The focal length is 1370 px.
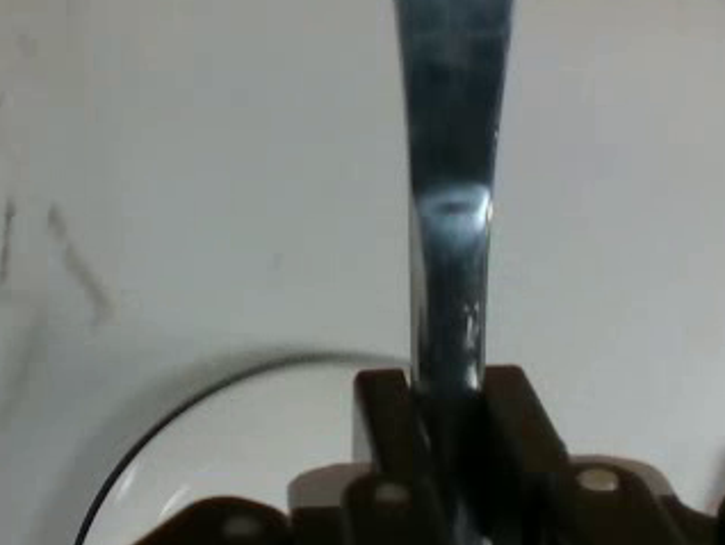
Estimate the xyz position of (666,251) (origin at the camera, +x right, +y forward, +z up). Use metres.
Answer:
(0.105, 0.491, 0.007)

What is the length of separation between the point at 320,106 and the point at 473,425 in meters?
0.31

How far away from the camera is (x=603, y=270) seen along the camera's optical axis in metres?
0.49

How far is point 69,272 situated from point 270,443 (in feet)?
0.30

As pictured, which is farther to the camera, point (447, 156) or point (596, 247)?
point (596, 247)

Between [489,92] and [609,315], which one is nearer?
[489,92]

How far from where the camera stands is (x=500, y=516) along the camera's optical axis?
7.03 inches

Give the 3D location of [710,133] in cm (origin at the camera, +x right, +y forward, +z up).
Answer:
(12.0, 49.6, 4.8)

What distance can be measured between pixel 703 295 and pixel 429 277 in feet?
1.07

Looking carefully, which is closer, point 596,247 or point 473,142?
point 473,142

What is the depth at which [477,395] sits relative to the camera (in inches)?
7.50

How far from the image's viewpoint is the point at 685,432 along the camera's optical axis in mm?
487

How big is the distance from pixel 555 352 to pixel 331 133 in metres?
0.11

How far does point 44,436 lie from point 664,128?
0.793 ft

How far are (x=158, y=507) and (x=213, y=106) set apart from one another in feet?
0.47

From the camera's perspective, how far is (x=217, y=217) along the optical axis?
483 mm

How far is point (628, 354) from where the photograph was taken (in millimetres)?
488

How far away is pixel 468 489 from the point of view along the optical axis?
19.5 centimetres

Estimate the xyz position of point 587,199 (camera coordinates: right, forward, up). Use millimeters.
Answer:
(78, 492, 25)

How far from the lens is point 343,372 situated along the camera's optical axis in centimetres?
47.0

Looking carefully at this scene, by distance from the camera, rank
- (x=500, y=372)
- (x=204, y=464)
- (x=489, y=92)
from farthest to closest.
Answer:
1. (x=204, y=464)
2. (x=500, y=372)
3. (x=489, y=92)

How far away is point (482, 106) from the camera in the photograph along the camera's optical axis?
0.559 ft

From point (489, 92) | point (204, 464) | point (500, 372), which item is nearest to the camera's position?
point (489, 92)
